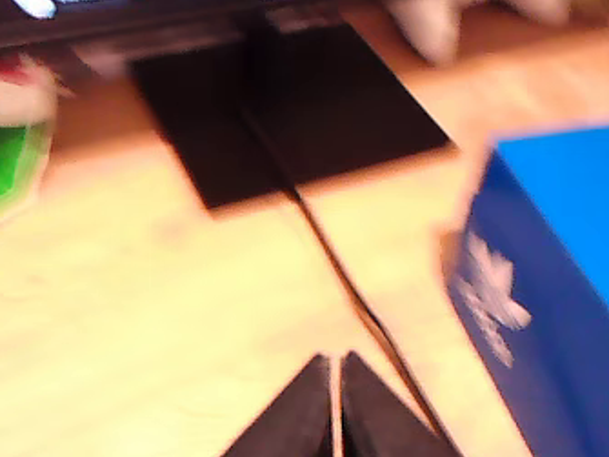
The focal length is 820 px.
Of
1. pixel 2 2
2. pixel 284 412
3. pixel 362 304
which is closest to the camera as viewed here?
pixel 284 412

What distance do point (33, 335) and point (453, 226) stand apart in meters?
0.258

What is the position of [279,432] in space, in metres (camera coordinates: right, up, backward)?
(-0.003, -0.025, -0.103)

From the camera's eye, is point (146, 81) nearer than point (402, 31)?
Yes

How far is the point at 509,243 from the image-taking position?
15.59 inches

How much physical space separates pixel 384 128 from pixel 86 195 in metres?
0.210

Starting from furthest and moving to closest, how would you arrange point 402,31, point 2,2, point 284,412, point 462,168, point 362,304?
1. point 402,31
2. point 462,168
3. point 362,304
4. point 2,2
5. point 284,412

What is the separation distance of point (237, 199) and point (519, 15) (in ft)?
1.157

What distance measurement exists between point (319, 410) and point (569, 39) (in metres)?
0.659

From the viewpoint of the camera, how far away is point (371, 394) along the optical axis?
115 mm

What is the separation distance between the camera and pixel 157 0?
43.9 cm

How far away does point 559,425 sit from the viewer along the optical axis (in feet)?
1.240

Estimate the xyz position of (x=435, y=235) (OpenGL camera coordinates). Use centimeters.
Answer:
(8.2, -0.5, -51.5)

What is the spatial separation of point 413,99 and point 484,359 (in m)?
0.238

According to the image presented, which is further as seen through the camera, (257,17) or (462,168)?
(462,168)

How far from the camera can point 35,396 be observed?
41.4cm

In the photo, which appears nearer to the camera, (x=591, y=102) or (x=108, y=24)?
(x=108, y=24)

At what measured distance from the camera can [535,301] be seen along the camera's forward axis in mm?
382

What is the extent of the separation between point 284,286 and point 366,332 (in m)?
0.055

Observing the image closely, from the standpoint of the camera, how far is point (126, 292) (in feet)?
1.523

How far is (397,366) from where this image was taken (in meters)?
0.441

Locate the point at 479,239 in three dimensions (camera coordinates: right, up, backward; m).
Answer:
(0.091, -0.006, -0.428)

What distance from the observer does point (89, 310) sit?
17.88 inches
